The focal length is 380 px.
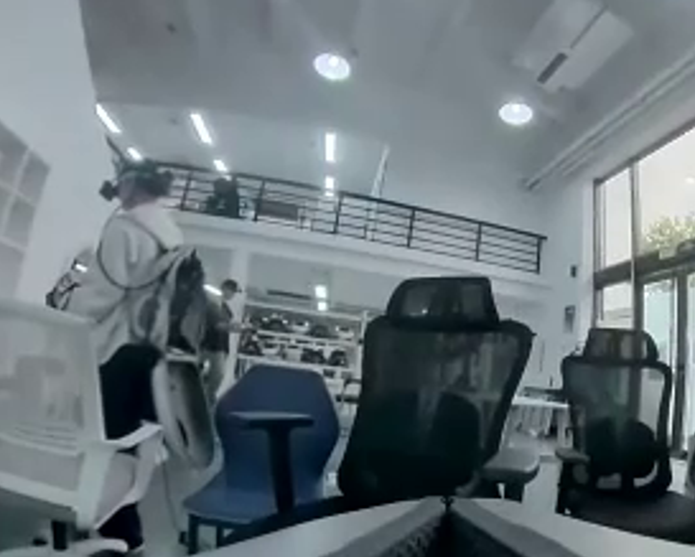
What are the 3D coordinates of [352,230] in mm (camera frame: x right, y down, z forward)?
(66, -734, 5901)

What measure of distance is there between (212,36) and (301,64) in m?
1.201

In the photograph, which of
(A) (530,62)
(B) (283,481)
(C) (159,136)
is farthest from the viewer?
(C) (159,136)

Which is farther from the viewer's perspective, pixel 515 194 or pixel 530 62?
pixel 515 194

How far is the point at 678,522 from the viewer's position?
743 mm

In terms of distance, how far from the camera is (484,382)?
95.4 centimetres

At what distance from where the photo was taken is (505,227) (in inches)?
237.74

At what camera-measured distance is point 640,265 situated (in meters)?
4.210

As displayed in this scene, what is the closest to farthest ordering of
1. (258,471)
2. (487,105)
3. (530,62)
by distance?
(258,471) → (530,62) → (487,105)

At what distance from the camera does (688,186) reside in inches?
139.53

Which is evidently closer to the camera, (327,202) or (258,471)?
(258,471)

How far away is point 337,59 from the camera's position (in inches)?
189.28

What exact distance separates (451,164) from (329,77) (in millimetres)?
2377

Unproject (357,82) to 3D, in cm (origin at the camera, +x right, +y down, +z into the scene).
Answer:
(6.0, -269.9, 511.4)

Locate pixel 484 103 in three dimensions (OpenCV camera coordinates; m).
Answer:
(1.844, -2.539, 5.006)

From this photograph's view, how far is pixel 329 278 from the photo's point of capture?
5.619 meters

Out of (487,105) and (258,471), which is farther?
(487,105)

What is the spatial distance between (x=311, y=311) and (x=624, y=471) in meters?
4.427

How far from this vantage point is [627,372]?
1.292m

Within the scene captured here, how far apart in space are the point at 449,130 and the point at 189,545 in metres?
5.926

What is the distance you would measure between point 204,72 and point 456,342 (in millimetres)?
5565

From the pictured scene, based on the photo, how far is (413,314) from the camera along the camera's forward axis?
1125 mm

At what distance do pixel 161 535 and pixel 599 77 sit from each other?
6033 mm
